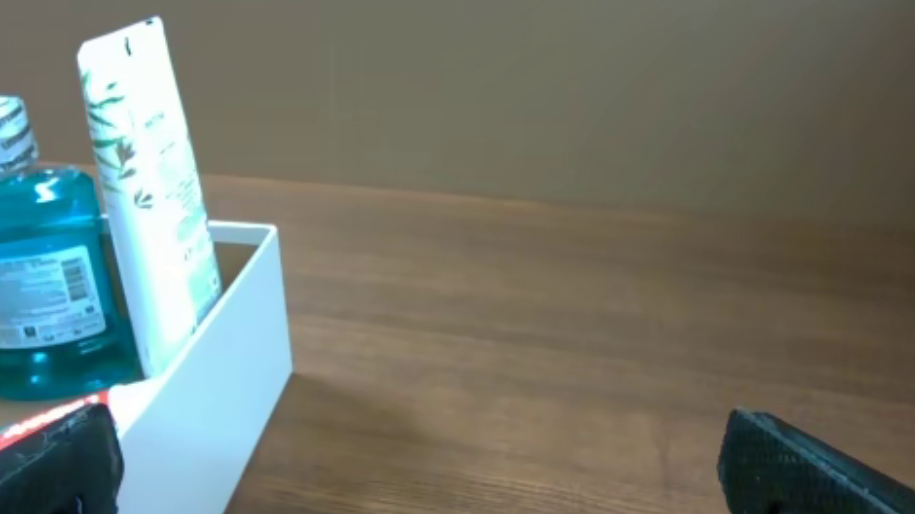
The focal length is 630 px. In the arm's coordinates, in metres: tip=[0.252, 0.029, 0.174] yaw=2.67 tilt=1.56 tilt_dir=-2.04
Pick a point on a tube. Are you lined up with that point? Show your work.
Tube: at (152, 191)
Spot straight below the gripper: below the image
Offset right in the image: about -0.128 m
Offset up in the image: about 0.186 m
Image right, in the arm's axes = (cos(yaw), sin(yaw)) = (cos(2.67), sin(2.67)) = (-0.891, 0.454)
Image up, in the arm's axes = (-sin(yaw), cos(yaw)) = (-0.454, -0.891)
Move = offset right * image right + offset up * image up = -0.128 * (-0.891, 0.454) + 0.186 * (-0.454, -0.891) = (0.030, -0.224) m
New position = tip + move = (0.252, 0.029) + (0.030, -0.224) = (0.282, -0.195) m
Distance to move = sqrt(0.030^2 + (-0.224)^2) = 0.226 m
Lined up (within 0.02 m)? 0.226 >= 0.02, so no
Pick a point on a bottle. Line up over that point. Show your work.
Bottle: at (24, 256)
Spot straight below the gripper: below the image
Offset right in the image: about -0.212 m
Offset up in the image: about 0.209 m
Image right, in the arm's axes = (cos(yaw), sin(yaw)) = (cos(2.67), sin(2.67)) = (-0.891, 0.454)
Image up, in the arm's axes = (-sin(yaw), cos(yaw)) = (-0.454, -0.891)
Move = offset right * image right + offset up * image up = -0.212 * (-0.891, 0.454) + 0.209 * (-0.454, -0.891) = (0.094, -0.282) m
New position = tip + move = (0.252, 0.029) + (0.094, -0.282) = (0.346, -0.253) m
Distance to move = sqrt(0.094^2 + (-0.282)^2) = 0.297 m
Already lined up (within 0.02 m)? 0.297 >= 0.02, so no
